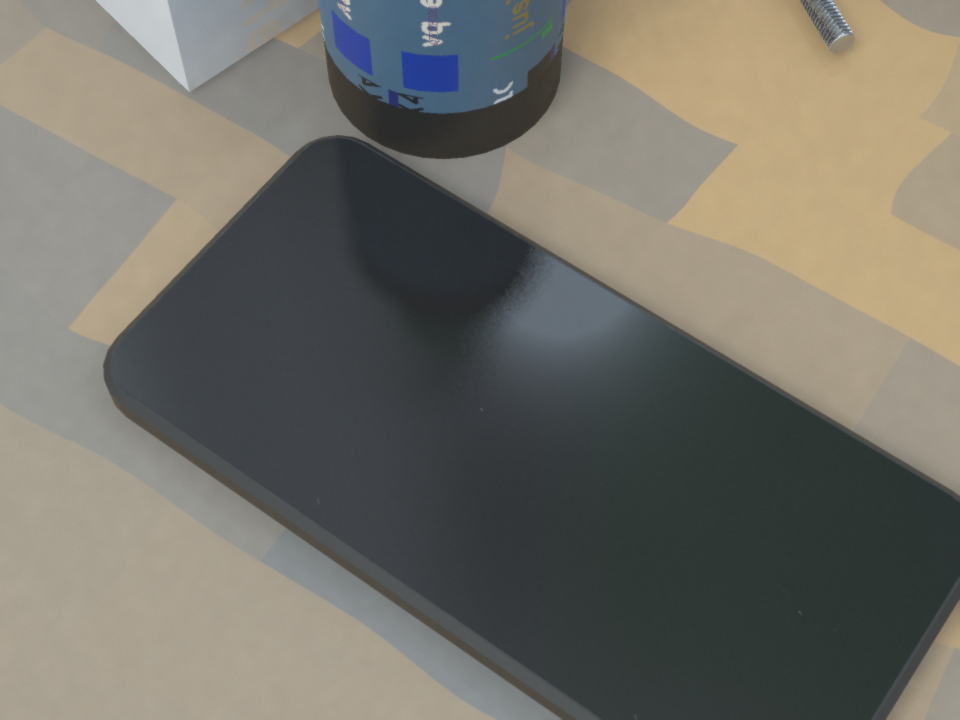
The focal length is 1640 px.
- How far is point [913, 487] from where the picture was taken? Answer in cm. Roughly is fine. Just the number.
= 29
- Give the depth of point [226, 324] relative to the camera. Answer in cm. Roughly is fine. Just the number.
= 30
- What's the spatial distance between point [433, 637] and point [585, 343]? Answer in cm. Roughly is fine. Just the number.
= 6
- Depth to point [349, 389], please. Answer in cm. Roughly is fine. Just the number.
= 30
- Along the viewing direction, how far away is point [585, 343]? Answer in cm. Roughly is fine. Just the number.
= 30
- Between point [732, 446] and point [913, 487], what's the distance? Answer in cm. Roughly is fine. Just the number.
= 3
